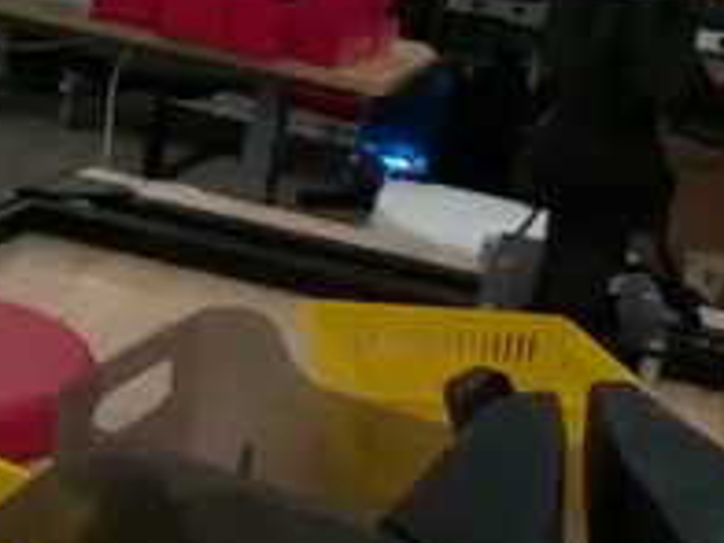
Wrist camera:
point (459, 345) or point (441, 105) nearer to camera
Answer:
point (459, 345)
depth of point (264, 46)
Report lengths in inches. No need to be exact.
Answer:
91
Which one is more in the foreground, point (193, 227) or point (326, 330)?
Answer:
point (326, 330)
Which is nearest the camera out of point (411, 142) and point (12, 264)?
Answer:
point (12, 264)
How far is point (12, 264) from point (459, 345) in inches? No need to be exact.
Answer:
11
How distant is point (264, 46) from point (193, 227) in inches? No need to be exact.
Answer:
59
